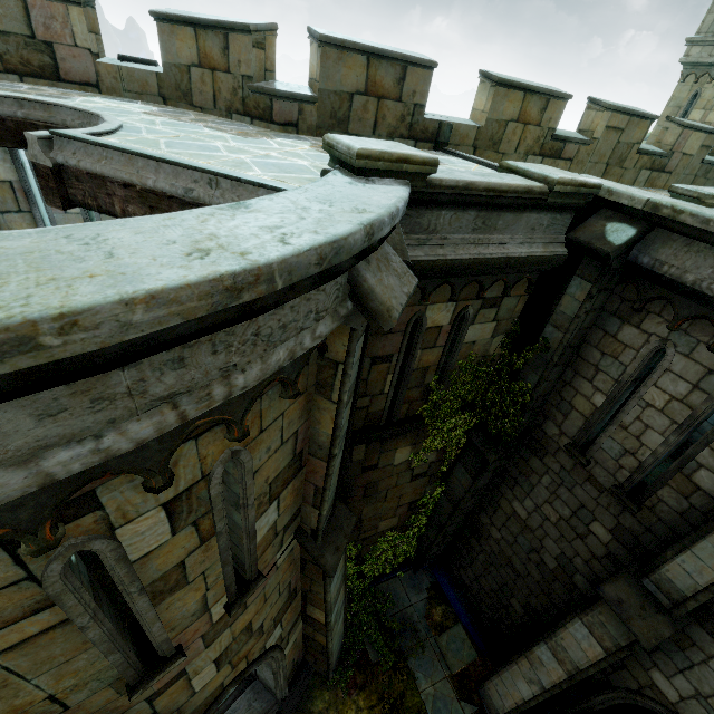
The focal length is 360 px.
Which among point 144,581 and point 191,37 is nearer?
point 144,581

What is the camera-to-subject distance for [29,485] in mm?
1443

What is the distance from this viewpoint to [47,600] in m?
2.21

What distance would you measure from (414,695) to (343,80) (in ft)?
43.0

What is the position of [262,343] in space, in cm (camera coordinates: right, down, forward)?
(-55, -8, 210)

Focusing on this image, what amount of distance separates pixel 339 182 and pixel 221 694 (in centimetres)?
686

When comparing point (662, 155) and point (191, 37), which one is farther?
point (662, 155)

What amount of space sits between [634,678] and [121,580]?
840 cm

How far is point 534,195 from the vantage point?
15.8ft

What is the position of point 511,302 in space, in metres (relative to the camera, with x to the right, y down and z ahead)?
(2.80, -0.98, 6.46)

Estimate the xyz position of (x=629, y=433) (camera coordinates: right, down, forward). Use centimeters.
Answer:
(445, 125, 582)

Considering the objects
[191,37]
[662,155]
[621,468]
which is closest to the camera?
[621,468]

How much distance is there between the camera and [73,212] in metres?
8.34

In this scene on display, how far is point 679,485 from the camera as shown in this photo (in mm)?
5293

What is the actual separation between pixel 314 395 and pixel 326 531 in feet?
9.45

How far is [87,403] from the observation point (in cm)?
146

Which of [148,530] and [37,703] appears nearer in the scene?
[148,530]

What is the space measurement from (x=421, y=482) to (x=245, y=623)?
5156mm

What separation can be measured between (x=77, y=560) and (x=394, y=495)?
7.09 m

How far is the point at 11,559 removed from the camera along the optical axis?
1893 millimetres

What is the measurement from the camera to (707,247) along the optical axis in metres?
4.47

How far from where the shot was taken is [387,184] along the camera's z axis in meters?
3.46

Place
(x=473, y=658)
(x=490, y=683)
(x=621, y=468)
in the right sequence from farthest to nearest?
(x=473, y=658), (x=490, y=683), (x=621, y=468)
